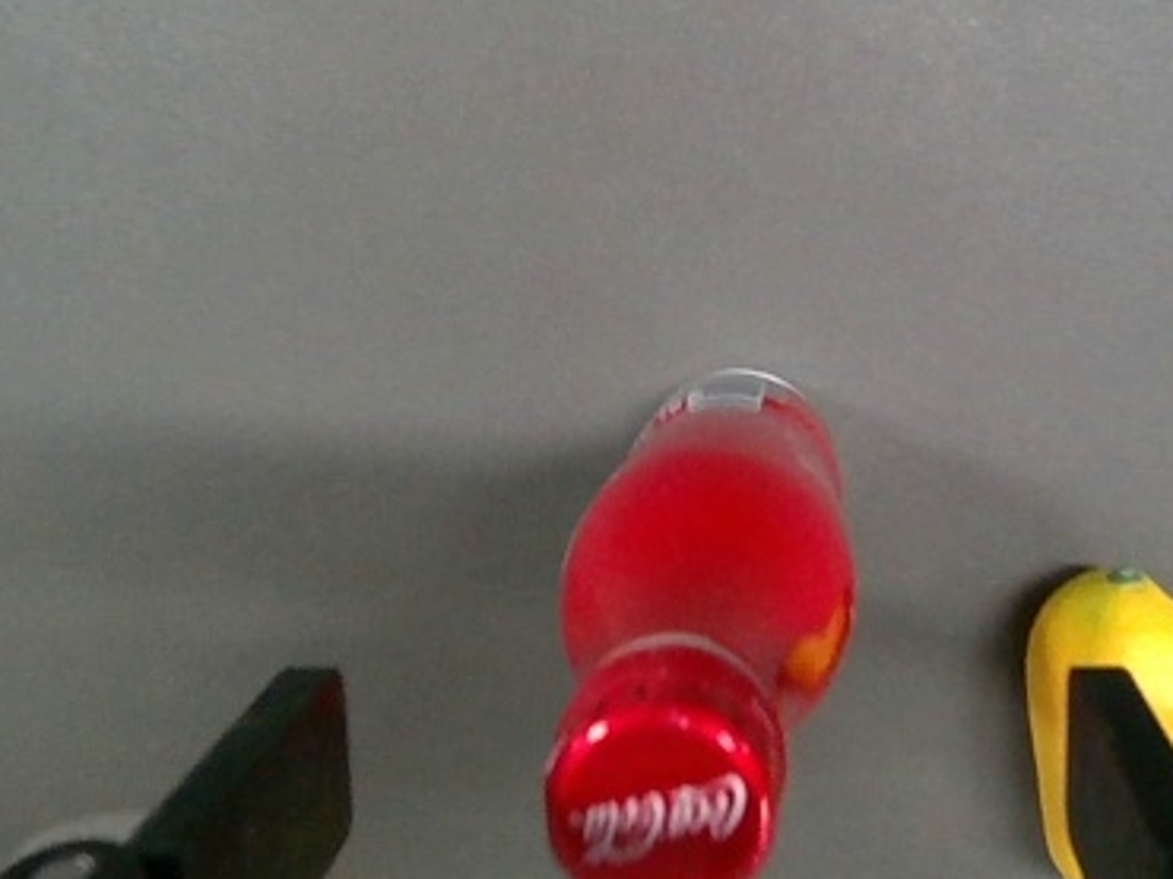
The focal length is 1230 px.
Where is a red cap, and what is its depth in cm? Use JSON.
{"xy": [667, 763], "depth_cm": 13.5}
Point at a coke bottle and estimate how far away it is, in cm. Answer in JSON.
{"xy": [708, 563], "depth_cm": 18.0}
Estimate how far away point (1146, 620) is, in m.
0.284
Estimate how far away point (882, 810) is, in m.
0.325
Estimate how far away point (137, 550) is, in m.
0.323
